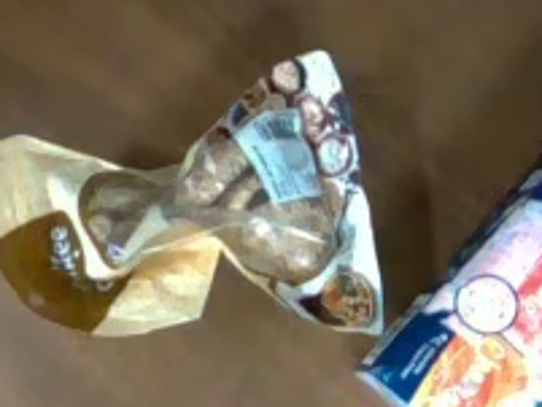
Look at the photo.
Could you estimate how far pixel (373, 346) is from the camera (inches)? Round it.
Its depth is about 19 inches.
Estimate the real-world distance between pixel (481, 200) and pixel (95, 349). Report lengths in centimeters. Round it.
The distance is about 22 centimeters.
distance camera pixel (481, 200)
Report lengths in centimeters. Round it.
50 centimeters from the camera.
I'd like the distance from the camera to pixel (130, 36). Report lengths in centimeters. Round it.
Pixel (130, 36) sits about 50 centimeters away.
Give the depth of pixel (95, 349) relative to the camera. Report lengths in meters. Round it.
Looks like 0.47 meters.
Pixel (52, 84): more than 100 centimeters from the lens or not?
nope
